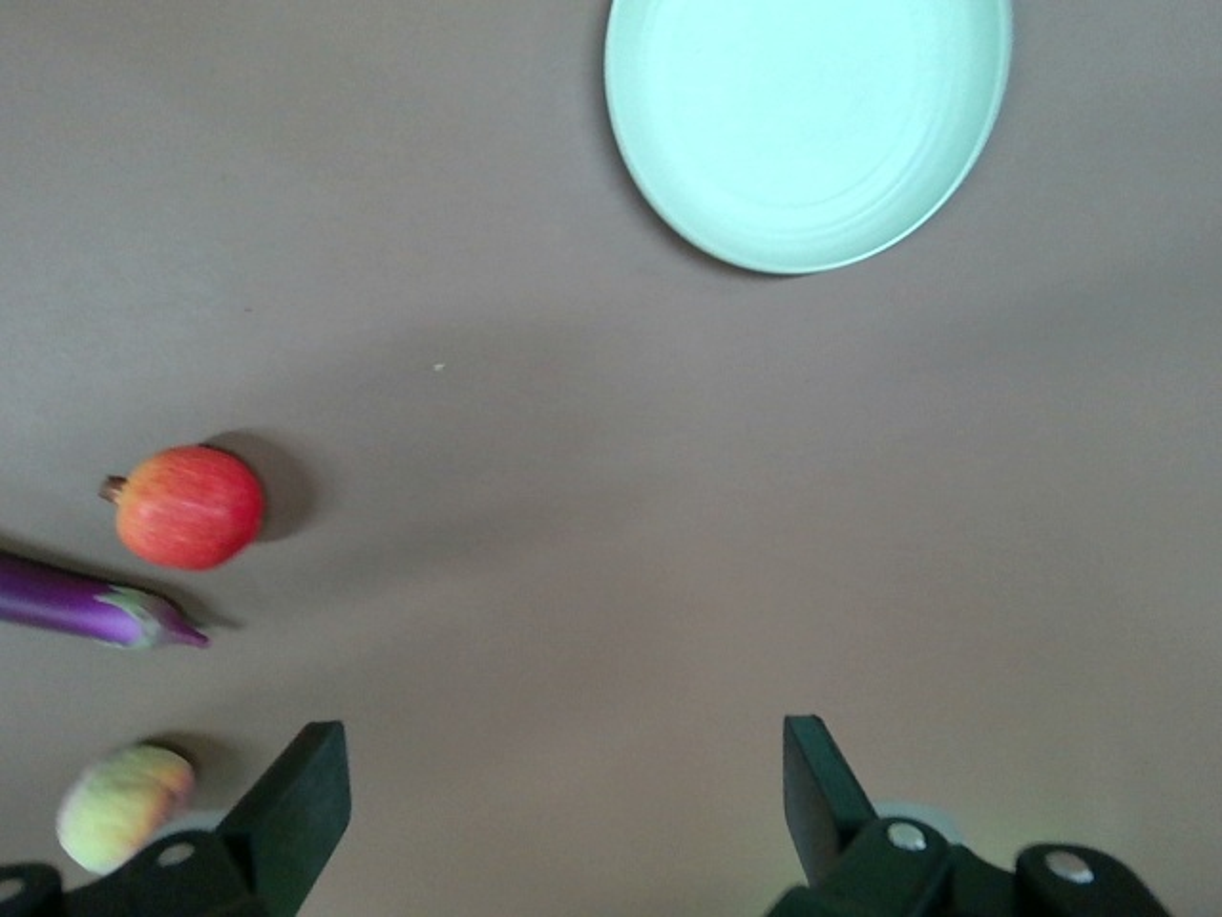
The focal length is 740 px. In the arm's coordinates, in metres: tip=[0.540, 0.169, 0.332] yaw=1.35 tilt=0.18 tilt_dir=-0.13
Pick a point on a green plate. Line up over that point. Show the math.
Green plate: at (806, 119)
Spot straight below the gripper: (585, 407)
Gap right in the image ≈ 0.134 m
Gap up in the image ≈ 0.173 m
Image right, in the arm's axes = (cos(yaw), sin(yaw)) = (cos(1.35), sin(1.35)) = (0.219, 0.976)
Image up, in the arm's axes = (-sin(yaw), cos(yaw)) = (-0.976, 0.219)
Move = gap right × image right + gap up × image up = 0.134 × (0.219, 0.976) + 0.173 × (-0.976, 0.219) = (-0.140, 0.169) m
Target = tip + move = (0.540, 0.169) + (-0.140, 0.169) = (0.400, 0.338) m
Length of the move = √((-0.140)² + 0.169²) = 0.219 m
Lined up to begin with (within 0.02 m)? 0.219 ≥ 0.02, so no
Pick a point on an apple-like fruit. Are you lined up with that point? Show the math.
Apple-like fruit: at (186, 505)
Spot straight below the gripper: (585, 407)
Gap right in the image ≈ -0.232 m
Gap up in the image ≈ -0.040 m
Image right, in the arm's axes = (cos(yaw), sin(yaw)) = (cos(1.35), sin(1.35)) = (0.219, 0.976)
Image up, in the arm's axes = (-sin(yaw), cos(yaw)) = (-0.976, 0.219)
Move = gap right × image right + gap up × image up = -0.232 × (0.219, 0.976) + (-0.040) × (-0.976, 0.219) = (-0.012, -0.235) m
Target = tip + move = (0.540, 0.169) + (-0.012, -0.235) = (0.528, -0.066) m
Length of the move = √((-0.012)² + (-0.235)²) = 0.235 m
Lined up (within 0.02 m)? 0.235 ≥ 0.02, so no
